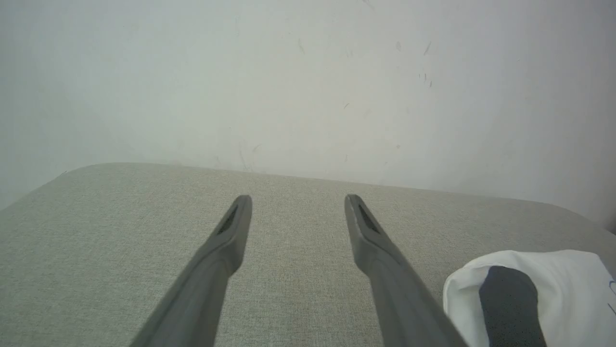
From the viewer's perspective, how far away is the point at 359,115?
555 mm

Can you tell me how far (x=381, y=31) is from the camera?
18.65 inches

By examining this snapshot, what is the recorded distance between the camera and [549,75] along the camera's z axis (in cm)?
52.3

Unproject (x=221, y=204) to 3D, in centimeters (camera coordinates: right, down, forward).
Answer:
(-12.0, 5.2, 33.8)

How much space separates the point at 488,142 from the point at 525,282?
1.759 ft

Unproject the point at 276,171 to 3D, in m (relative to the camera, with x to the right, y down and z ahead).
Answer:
(-0.074, 0.011, 0.618)

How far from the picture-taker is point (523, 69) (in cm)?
51.6

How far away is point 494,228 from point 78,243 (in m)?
0.552

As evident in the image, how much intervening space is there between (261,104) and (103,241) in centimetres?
38.1

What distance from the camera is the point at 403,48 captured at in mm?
491

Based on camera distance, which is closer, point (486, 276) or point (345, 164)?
point (486, 276)

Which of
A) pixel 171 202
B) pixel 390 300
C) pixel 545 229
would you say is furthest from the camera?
pixel 545 229

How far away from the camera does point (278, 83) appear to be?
51.5 centimetres

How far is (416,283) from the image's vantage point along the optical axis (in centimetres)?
6.2

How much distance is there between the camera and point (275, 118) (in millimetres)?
552

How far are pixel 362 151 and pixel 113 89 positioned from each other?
1.920ft

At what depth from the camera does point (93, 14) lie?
43.7cm

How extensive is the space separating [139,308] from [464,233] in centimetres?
39.7

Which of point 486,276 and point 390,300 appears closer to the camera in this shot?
point 390,300

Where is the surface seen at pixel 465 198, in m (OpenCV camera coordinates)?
(0.309, 0.059, 0.452)

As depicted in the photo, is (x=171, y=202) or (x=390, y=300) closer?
(x=390, y=300)

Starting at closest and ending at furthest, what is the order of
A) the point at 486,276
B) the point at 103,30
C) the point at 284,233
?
the point at 486,276
the point at 284,233
the point at 103,30

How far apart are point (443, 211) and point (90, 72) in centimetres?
74.5
